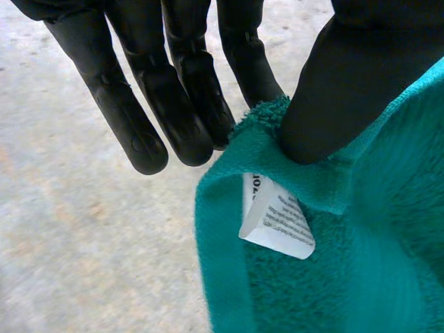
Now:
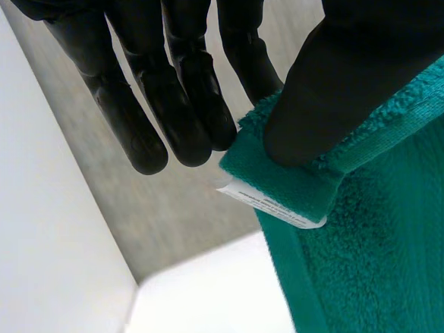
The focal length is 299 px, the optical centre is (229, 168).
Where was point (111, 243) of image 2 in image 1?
out of view
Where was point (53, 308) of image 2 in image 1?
out of view
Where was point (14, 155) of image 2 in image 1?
out of view
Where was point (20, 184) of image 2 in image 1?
out of view
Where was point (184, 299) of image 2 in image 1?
out of view
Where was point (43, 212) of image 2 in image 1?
out of view
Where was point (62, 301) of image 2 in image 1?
out of view
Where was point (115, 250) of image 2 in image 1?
out of view
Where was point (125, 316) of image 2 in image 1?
out of view
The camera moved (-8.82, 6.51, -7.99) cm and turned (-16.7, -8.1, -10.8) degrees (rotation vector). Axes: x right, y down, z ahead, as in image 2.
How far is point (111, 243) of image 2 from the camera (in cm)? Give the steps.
Same point in image 1: out of view, so can't triangulate
Estimated depth: about 70.1 cm
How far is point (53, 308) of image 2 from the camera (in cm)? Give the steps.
Same point in image 1: out of view, so can't triangulate
Estimated depth: about 44.9 cm
